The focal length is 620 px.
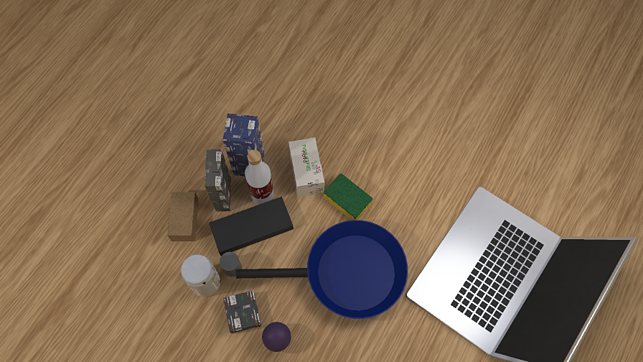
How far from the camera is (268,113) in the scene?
166.6 centimetres

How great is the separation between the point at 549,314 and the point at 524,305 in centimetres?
9.0

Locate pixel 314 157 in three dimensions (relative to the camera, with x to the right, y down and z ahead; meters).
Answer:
(-0.017, -0.058, 1.541)

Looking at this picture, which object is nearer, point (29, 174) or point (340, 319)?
point (340, 319)

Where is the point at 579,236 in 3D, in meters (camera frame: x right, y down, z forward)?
(0.618, 0.133, 1.476)

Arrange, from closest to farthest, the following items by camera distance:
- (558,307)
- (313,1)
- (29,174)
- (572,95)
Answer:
(558,307) < (29,174) < (572,95) < (313,1)

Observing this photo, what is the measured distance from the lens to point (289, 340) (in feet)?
4.584

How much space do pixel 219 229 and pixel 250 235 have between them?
8.0 cm

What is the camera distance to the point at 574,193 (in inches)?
62.52

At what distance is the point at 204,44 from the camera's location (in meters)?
1.748

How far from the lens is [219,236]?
150.0cm

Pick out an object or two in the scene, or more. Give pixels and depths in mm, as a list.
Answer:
- box (217, 180): 1404 mm
- pan (350, 269): 1501 mm
- laptop (517, 282): 1484 mm

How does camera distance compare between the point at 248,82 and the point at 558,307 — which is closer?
the point at 558,307

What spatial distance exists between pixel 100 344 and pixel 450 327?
816mm

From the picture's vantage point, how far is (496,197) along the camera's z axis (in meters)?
1.569

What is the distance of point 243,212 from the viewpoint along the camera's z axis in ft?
5.001

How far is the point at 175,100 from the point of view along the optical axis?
5.510ft

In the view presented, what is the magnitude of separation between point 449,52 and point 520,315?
2.467 ft
